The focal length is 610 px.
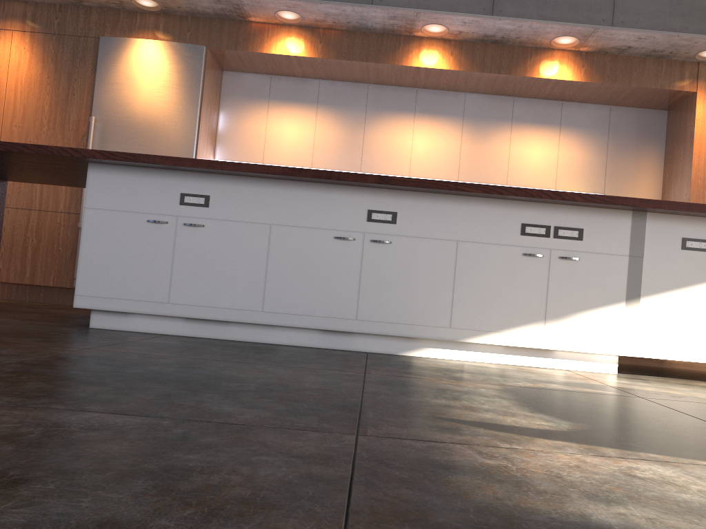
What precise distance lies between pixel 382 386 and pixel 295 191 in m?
1.61

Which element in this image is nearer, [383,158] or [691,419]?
[691,419]

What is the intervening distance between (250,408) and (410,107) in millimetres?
5039

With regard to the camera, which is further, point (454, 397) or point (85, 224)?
point (85, 224)

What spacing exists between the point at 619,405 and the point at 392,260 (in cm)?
154

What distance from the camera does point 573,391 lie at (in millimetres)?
2429

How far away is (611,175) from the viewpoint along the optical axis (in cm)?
607

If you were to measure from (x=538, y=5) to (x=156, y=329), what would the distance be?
13.1 feet

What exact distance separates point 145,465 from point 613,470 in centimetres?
87

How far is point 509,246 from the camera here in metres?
3.37

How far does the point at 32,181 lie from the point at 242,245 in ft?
6.54

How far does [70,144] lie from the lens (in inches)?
216

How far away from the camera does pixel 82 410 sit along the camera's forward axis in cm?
132

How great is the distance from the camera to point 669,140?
601 centimetres

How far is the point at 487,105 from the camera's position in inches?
240

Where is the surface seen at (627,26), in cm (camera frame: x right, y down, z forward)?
(206, -209, 507)

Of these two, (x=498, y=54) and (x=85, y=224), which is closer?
(x=85, y=224)

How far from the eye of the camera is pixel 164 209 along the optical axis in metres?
3.36

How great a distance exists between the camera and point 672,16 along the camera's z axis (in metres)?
5.07

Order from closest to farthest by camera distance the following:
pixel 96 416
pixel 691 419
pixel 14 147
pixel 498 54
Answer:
pixel 96 416, pixel 691 419, pixel 14 147, pixel 498 54

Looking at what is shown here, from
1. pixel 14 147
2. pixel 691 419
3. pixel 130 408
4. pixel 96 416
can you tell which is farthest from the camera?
pixel 14 147

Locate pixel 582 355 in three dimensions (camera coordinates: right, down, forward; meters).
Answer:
(1.14, 0.44, 3.41)

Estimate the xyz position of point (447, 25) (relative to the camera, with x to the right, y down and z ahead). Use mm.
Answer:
(592, -2184, 5273)
